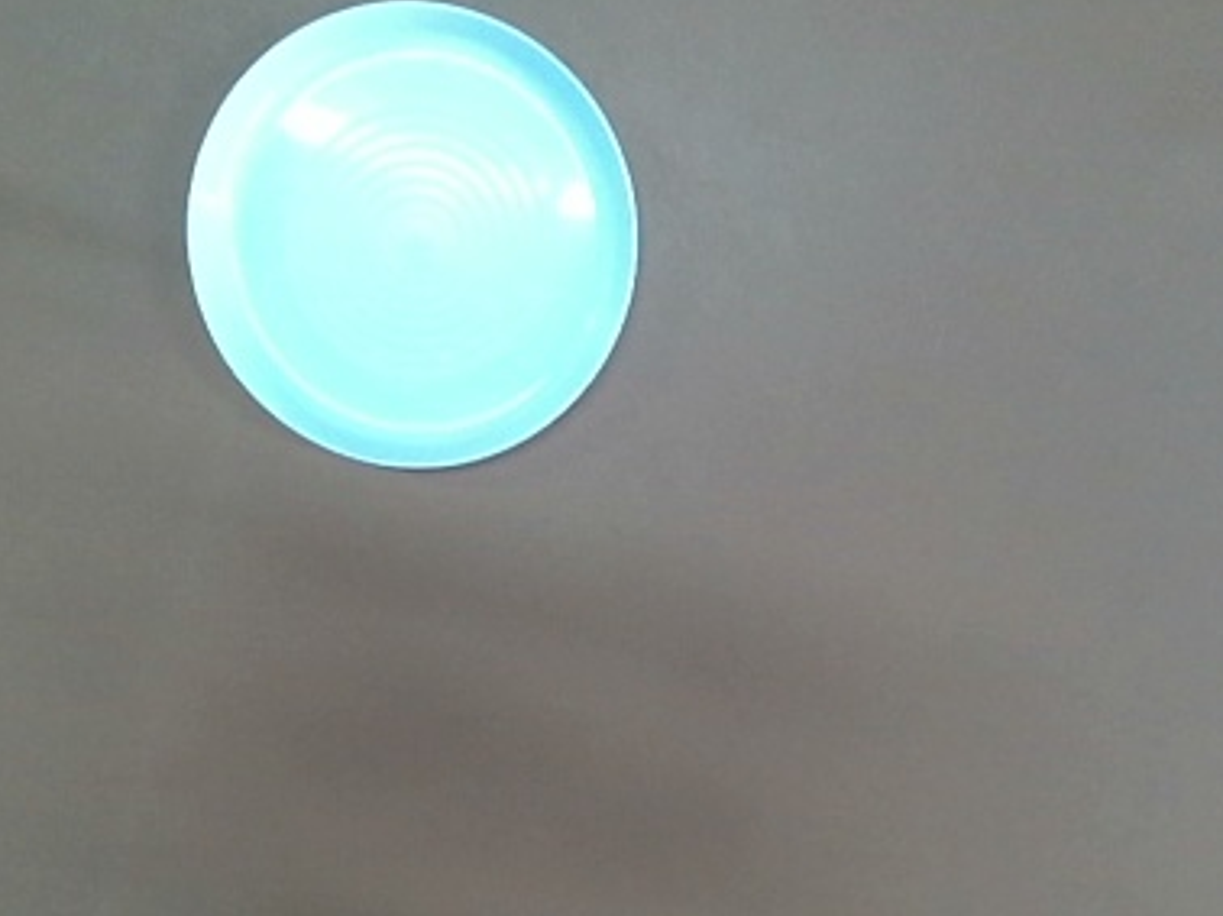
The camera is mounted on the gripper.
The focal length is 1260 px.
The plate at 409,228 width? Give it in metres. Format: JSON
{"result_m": 0.19}
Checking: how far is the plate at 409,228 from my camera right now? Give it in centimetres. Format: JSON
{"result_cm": 53}
